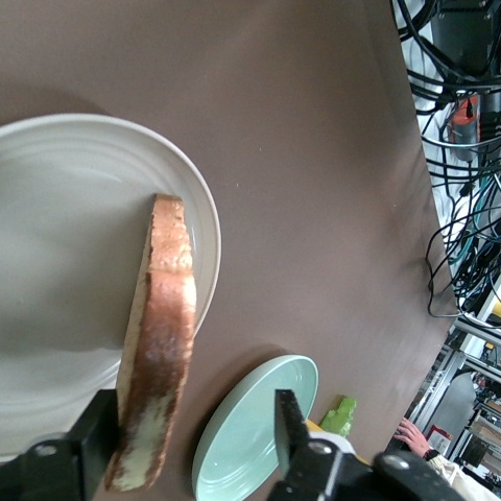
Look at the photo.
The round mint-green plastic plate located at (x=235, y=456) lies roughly fourteen inches from the fingertips.
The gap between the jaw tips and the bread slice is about two inches.
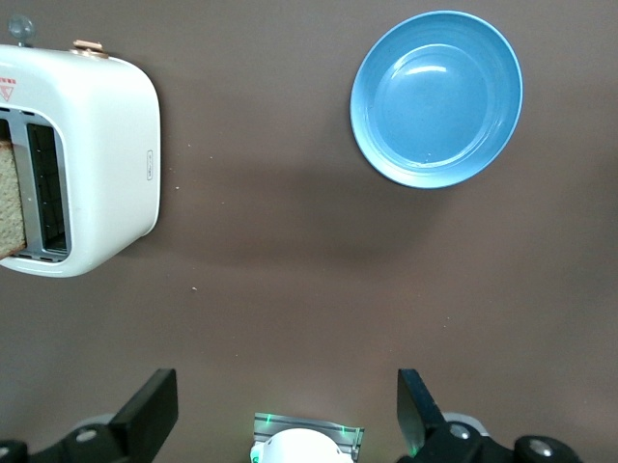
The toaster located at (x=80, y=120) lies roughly twelve inches from the fingertips.
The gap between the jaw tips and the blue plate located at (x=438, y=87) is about sixteen inches.
